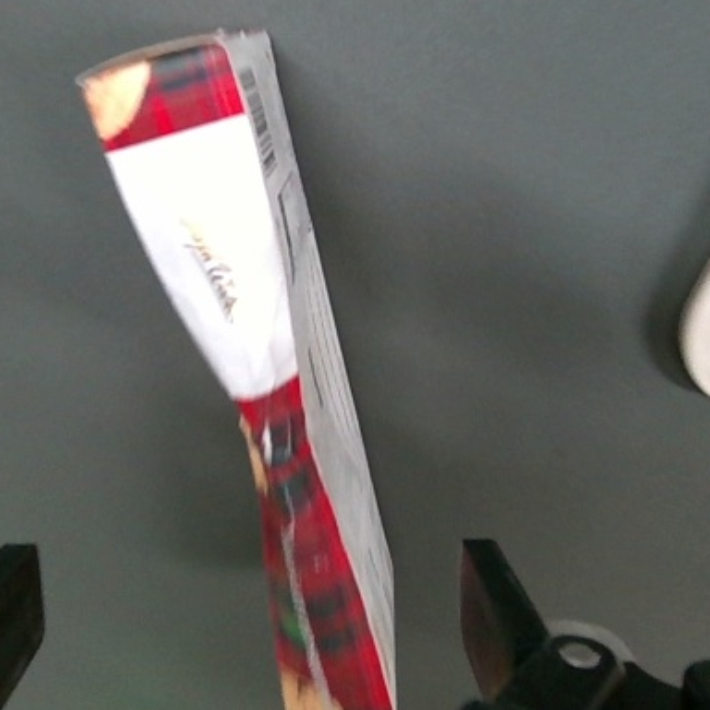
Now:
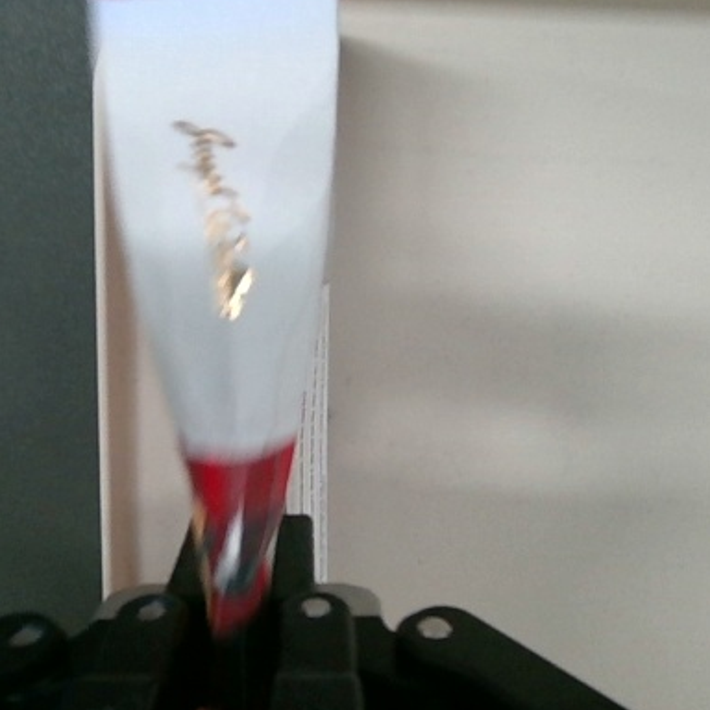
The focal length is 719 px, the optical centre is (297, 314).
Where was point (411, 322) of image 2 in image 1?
out of view
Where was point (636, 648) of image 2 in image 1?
out of view
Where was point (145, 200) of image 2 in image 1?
moved
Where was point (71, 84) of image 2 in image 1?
out of view
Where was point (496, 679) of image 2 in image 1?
on the gripper
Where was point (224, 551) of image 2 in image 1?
moved
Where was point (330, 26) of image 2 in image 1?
moved
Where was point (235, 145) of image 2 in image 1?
moved
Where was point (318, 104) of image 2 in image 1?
moved
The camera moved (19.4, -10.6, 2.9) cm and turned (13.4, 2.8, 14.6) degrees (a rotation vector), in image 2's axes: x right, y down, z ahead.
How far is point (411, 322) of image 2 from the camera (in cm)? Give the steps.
In image 1: out of view, so can't triangulate
Depth ≈ 22.6 cm
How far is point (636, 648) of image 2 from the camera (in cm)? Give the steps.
In image 1: out of view, so can't triangulate
Depth ≈ 24.3 cm
